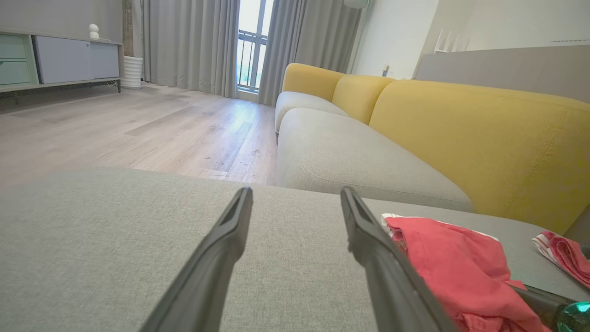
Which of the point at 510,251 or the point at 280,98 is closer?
the point at 510,251

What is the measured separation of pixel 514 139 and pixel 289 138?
0.738 metres

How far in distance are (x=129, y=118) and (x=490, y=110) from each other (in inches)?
83.54

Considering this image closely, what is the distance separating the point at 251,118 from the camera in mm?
2513

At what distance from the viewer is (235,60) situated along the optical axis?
10.701ft

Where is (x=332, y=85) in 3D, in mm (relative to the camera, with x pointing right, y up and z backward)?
(440, 1054, -2617)

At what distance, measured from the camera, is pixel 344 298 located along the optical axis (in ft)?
0.686

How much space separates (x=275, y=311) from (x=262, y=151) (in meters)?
1.485

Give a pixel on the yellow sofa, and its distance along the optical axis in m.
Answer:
[483, 133], 0.724 m

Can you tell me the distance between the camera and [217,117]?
223.5 centimetres

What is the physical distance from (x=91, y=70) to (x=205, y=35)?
1676 millimetres

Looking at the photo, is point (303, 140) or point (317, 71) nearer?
point (303, 140)

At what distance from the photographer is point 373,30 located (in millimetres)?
2614

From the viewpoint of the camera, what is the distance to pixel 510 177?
2.047 feet

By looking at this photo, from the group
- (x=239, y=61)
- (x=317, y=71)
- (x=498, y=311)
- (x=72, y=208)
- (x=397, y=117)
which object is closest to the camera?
(x=498, y=311)

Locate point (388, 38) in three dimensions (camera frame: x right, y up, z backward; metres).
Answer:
(0.926, 1.363, -2.194)

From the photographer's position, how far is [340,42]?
3.257 m

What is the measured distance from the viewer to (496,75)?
103.2 centimetres
